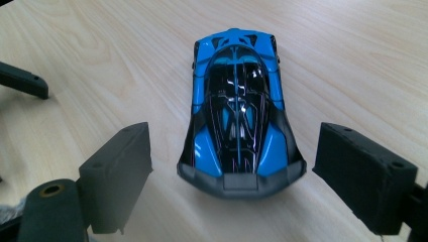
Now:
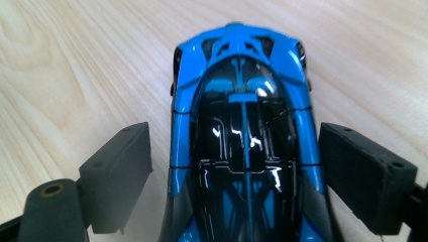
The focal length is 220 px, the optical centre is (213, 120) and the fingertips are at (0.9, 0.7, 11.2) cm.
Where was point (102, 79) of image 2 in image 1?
[145, 67]
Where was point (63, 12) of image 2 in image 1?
[117, 29]
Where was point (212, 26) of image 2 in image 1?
[219, 33]
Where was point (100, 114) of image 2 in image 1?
[144, 88]
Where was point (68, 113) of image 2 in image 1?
[123, 88]
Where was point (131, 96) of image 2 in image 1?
[165, 76]
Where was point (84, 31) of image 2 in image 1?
[132, 40]
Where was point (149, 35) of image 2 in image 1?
[176, 40]
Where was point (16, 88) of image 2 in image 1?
[88, 75]
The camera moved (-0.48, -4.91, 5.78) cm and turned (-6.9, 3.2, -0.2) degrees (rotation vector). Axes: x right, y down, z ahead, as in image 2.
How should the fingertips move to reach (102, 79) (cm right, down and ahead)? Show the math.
In image 1: (145, 67)
Lens distortion: small
Corrected for the turn = (145, 67) rotated by (6.9, -3.2, 0.2) degrees = (129, 36)
Disparity in y = 36 - 79 = -43 px
Pixels from centre = 36 - 120 = -84 px
Depth = (focal length · move down - pixels from centre · move ahead) / disparity = (220 · (-4.91) - (-84) · 5.78) / (-43) = (-1080.2 - (-485.52)) / (-43) = -594.68 / (-43) = 13.8 cm
Right of the camera = (x - centre x) · depth / focal length = (102 - 213) · 13.8 / 220 = -7.0 cm
Down from the camera = (y - centre y) · depth / focal length = (79 - 120) · 13.8 / 220 = -2.6 cm
Offset = (right, down, depth) - fingertips = (-7.0, -2.6, 13.8) - (0.9, 0.7, 11.2) = (-7.9, -3.3, 2.6) cm
Between the fingers? no
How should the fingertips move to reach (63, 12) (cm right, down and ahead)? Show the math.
In image 1: (117, 29)
Lens distortion: small
Corrected for the turn = (117, 29) rotated by (6.9, -3.2, 0.2) degrees = (96, -7)
Disparity in x = 96 - 63 = 33 px
Pixels from centre = 96 - 213 = -117 px
Depth = (focal length · move right - pixels from centre · move ahead) / disparity = (220 · (-0.48) - (-117) · 5.78) / 33 = (-105.6 - (-676.26)) / 33 = 570.66 / 33 = 17.3 cm
Right of the camera ≈ -12.0 cm
Down from the camera ≈ -8.6 cm
Offset = (right, down, depth) - fingertips = (-12.0, -8.6, 17.3) - (0.9, 0.7, 11.2) = (-12.9, -9.3, 6.1) cm
Between the fingers? no
